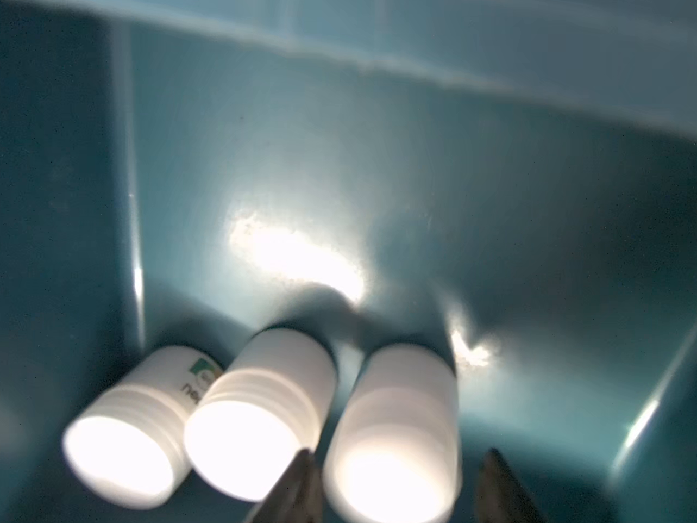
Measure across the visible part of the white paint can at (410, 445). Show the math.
Physical span ≈ 3.4 cm
Edges: (340, 419), (461, 464)
Span in pixels = √((461 − 340)² + (464 − 419)²) = 129 px
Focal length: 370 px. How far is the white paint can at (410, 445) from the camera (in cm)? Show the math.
Depth = focal length × physical span ÷ span in pixels = 370 × 3.4 ÷ 129 = 9.8 cm
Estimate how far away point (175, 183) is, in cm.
10.6
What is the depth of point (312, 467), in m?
0.093
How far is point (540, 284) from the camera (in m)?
0.109
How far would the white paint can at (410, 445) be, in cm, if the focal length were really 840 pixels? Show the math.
Depth = focal length × physical span ÷ span in pixels = 840 × 3.4 ÷ 129 = 22.1 cm
